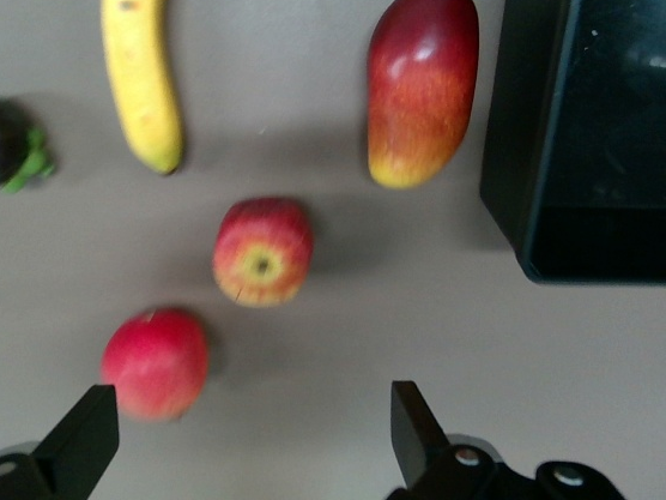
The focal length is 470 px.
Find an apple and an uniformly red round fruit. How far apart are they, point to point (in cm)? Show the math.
Apple: pixel (262, 252), depth ≈ 29.2 cm
Uniformly red round fruit: pixel (155, 362), depth ≈ 32.3 cm
Gap in the image plane ≈ 11.1 cm
Depth gap = 32.3 - 29.2 = 3.1 cm
Distance = sqrt(gap in the image plane^2 + depth gap^2) = sqrt(11.1^2 + 3.1^2) = 11.5 cm
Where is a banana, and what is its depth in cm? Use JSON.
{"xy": [138, 58], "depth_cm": 27.6}
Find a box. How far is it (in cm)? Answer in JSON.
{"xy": [595, 104], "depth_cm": 30.4}
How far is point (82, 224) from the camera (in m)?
0.355
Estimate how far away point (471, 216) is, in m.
0.336
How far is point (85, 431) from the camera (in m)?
0.126
